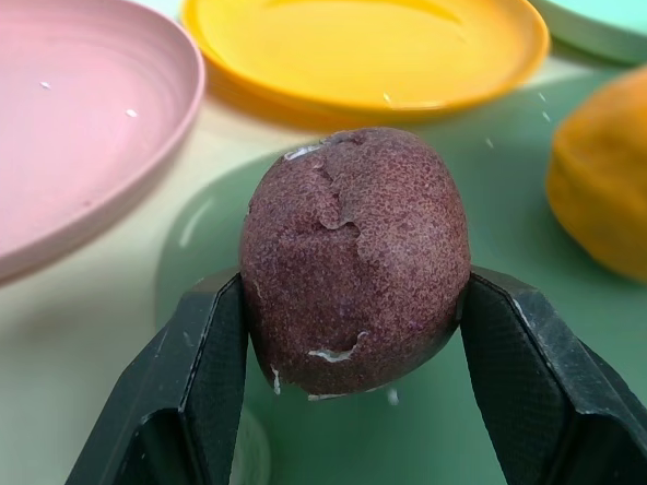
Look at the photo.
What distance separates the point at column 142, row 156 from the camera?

Somewhere near 17.5 cm.

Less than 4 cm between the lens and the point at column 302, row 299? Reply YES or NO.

NO

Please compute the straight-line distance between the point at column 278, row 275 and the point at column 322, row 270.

About 0.9 cm apart.

